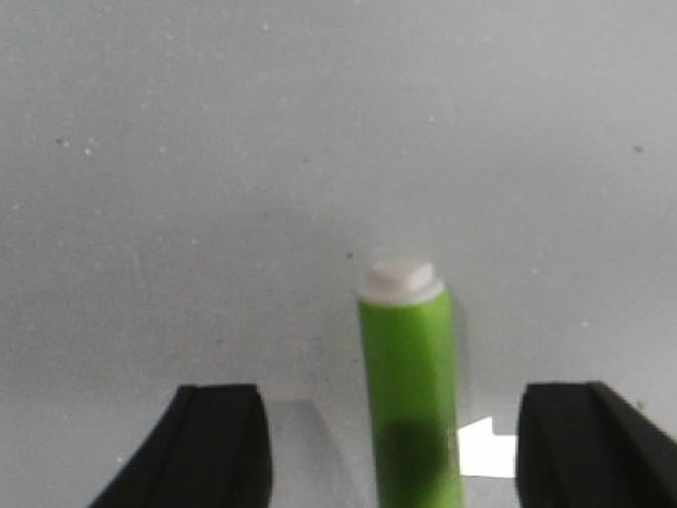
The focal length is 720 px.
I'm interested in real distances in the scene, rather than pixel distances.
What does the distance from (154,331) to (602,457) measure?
82 mm

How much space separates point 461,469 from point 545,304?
0.036m

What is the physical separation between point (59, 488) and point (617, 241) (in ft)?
0.377

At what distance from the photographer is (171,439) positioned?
0.320 feet

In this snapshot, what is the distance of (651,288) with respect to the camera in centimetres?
13.2

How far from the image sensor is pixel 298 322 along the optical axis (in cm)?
13.5

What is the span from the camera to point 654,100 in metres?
0.126

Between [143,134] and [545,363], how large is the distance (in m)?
0.085

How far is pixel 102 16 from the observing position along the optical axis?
126 mm

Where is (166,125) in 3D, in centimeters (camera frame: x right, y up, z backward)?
(-3.0, 2.3, -12.9)

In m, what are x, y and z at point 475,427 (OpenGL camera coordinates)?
(0.026, -0.033, -0.138)

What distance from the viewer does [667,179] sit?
128mm

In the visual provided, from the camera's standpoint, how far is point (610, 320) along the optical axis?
13.3cm

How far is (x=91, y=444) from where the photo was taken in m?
0.141

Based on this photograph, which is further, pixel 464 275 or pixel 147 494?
pixel 464 275

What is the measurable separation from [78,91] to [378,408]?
0.077m

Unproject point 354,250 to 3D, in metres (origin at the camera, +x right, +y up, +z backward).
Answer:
(0.003, 0.001, -0.133)

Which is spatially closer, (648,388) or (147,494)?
(147,494)

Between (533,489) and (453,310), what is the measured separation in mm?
41

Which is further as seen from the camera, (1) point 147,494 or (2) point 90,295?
(2) point 90,295

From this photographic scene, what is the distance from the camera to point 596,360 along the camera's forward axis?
135mm
